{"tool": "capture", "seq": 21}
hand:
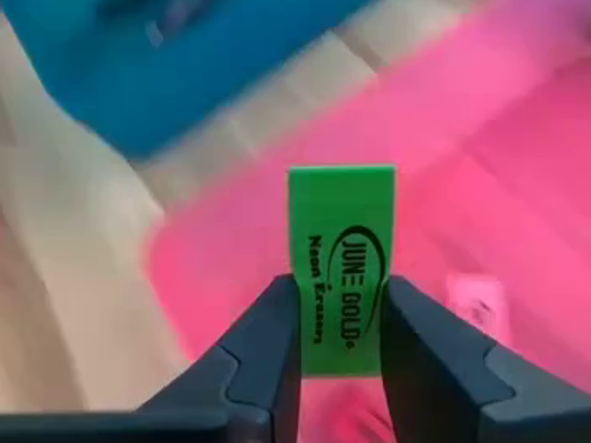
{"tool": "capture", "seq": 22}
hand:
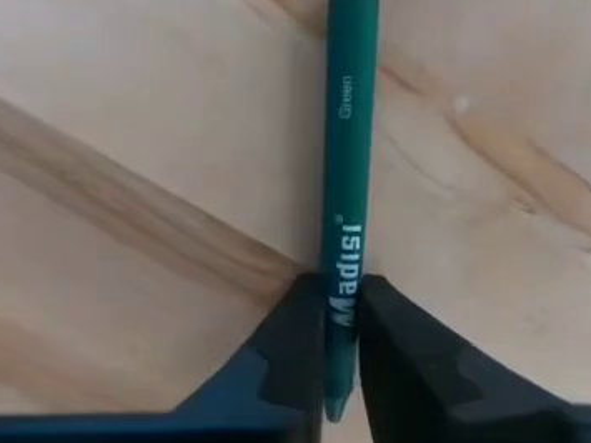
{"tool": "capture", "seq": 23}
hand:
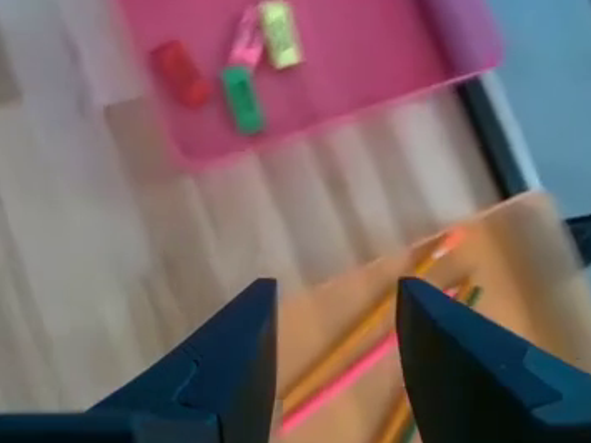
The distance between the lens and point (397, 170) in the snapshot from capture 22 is 86 mm.
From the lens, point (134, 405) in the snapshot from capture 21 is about 252 mm away.
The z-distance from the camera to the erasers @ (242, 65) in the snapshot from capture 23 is 395 mm.
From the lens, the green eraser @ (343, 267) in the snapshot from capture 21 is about 98 mm away.
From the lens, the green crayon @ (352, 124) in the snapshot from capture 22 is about 80 mm away.
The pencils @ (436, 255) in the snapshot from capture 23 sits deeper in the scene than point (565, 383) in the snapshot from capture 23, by 356 mm.
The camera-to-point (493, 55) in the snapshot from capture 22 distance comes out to 78 mm.
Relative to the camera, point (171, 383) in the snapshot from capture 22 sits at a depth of 105 mm.
